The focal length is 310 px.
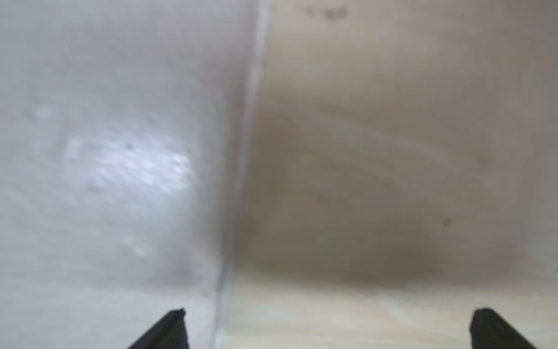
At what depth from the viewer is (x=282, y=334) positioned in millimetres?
124

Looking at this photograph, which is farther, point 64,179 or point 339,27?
point 64,179

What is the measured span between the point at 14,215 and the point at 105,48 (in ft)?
0.19

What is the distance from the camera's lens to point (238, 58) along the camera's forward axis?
86 mm

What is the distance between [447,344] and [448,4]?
0.12 meters

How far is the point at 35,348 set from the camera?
0.13m

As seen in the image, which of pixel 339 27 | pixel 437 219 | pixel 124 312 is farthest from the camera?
pixel 124 312

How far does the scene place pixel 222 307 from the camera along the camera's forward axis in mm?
120

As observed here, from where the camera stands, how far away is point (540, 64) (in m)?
0.08

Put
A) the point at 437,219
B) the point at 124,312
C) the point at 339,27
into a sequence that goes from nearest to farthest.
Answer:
the point at 339,27 → the point at 437,219 → the point at 124,312

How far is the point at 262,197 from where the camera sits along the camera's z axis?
0.10 meters

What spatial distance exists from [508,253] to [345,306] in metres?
0.07

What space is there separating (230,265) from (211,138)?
1.69 inches

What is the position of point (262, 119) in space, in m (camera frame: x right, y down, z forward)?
(-0.004, -0.015, 0.093)

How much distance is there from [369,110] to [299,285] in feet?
0.21

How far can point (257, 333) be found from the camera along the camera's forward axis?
0.12 metres

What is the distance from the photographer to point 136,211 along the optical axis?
107 mm

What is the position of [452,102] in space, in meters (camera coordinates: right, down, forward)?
(0.054, -0.021, 0.087)

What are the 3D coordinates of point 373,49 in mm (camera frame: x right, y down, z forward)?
(27, -33, 83)

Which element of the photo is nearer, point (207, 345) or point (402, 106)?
point (402, 106)

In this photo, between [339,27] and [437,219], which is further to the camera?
[437,219]

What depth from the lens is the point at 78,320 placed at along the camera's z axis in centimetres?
12.5

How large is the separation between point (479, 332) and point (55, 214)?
0.438 feet
